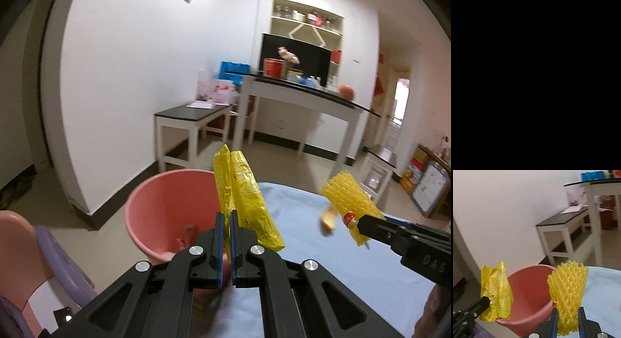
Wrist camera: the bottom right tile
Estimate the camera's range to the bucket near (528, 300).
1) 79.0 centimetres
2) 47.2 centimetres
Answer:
2
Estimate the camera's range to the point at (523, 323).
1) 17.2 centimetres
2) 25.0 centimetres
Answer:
2
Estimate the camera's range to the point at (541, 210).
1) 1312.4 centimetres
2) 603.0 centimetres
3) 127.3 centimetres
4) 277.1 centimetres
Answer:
3
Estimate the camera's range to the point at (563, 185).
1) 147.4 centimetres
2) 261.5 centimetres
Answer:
1
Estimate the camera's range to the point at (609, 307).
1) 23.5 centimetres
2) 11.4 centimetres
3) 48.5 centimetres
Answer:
1
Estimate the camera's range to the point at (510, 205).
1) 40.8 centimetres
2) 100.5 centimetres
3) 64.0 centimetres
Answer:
2
